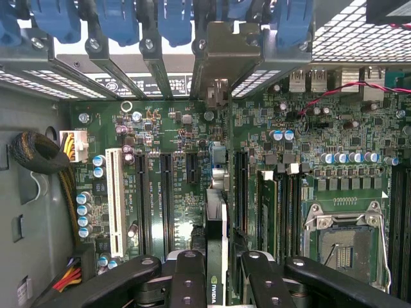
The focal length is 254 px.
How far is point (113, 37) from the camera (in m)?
0.087
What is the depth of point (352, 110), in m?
0.217
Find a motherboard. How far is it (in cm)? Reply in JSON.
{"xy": [308, 128], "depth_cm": 21.5}
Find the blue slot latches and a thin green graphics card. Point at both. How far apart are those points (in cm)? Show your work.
Blue slot latches: at (174, 19), depth ≈ 8.4 cm
Thin green graphics card: at (217, 238), depth ≈ 12.6 cm
Difference in the image plane ≈ 8.8 cm
Depth difference = 12.6 - 8.4 = 4.2 cm
Total distance = √(difference in the image plane² + depth difference²) = √(8.8² + 4.2²) = 9.8 cm
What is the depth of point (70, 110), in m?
0.199
